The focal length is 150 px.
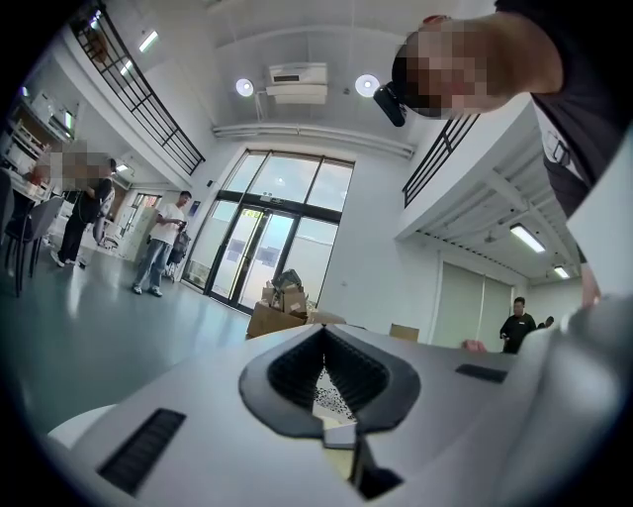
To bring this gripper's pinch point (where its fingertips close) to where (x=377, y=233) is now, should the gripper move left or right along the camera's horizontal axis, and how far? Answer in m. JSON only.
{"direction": "right", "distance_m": 1.211}

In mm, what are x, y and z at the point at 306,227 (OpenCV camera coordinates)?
(-272, -563, 3364)

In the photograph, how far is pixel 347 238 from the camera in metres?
2.950

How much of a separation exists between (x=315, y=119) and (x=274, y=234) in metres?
3.811

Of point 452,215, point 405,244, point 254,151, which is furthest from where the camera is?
point 254,151

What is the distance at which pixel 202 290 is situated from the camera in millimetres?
3011

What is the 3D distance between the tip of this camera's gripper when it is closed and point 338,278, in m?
2.714

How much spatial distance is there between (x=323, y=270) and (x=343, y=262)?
18.82 inches

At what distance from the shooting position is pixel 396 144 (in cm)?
299.6

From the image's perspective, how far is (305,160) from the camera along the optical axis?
12.850 ft

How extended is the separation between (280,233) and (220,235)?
5.373ft

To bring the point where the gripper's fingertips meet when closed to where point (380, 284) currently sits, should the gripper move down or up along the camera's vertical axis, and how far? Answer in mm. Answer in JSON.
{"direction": "down", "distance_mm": 571}

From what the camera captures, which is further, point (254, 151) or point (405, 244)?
point (254, 151)

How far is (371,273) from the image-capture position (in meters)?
2.747

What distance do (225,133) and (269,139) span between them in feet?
5.604

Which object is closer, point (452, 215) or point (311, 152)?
point (452, 215)

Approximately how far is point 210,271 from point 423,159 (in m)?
5.151

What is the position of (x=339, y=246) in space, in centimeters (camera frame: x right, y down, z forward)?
(42.8, -11.5, 291.7)

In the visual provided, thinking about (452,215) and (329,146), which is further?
(329,146)

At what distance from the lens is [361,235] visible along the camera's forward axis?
9.676 ft

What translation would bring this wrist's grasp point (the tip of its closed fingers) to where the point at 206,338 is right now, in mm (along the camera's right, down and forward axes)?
(-1391, 1015, 1330)

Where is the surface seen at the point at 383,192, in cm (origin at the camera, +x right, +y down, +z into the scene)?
(151.3, -137.9, 317.6)

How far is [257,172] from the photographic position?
12.579 ft

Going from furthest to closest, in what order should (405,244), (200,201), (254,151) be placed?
(254,151) → (200,201) → (405,244)

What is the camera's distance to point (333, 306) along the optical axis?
103.71 inches

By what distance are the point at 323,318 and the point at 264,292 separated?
3.406 feet

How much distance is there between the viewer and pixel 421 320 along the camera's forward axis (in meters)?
2.451
